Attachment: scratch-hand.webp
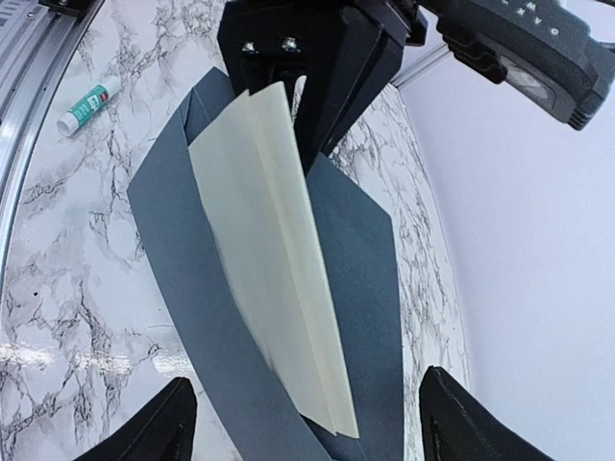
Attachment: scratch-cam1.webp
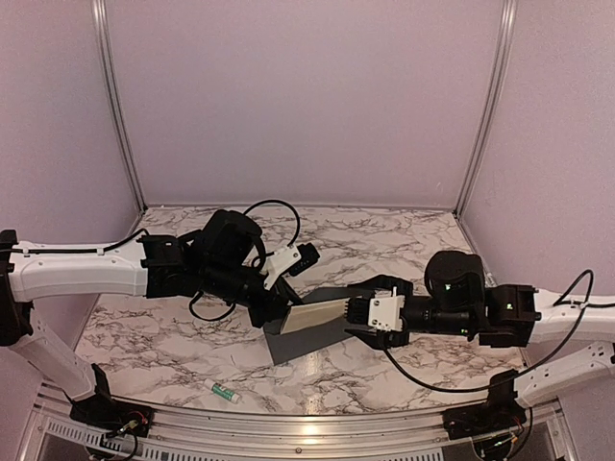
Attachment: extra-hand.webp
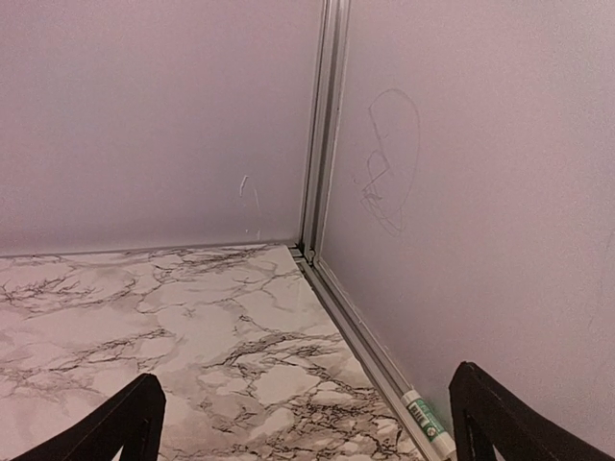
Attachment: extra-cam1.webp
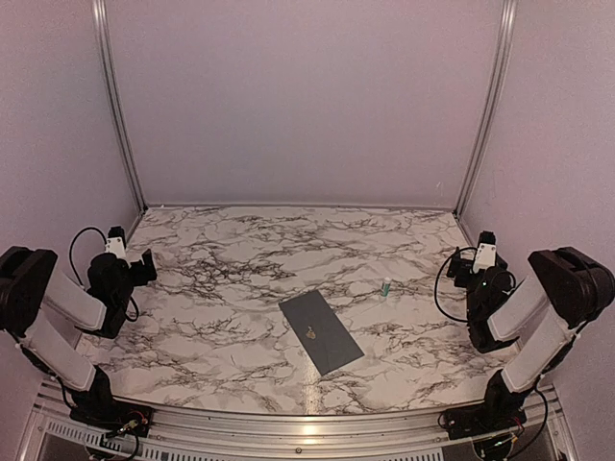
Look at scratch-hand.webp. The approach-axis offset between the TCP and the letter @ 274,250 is 0.039 m.
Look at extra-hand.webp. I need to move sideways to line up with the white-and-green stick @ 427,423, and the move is 0.121 m to the right.
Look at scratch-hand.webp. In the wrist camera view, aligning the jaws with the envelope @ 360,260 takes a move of 0.021 m to the right and 0.026 m up.
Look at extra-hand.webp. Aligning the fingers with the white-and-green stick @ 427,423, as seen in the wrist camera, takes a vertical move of 0.193 m down.
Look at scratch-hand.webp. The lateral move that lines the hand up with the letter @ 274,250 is 0.010 m to the left.
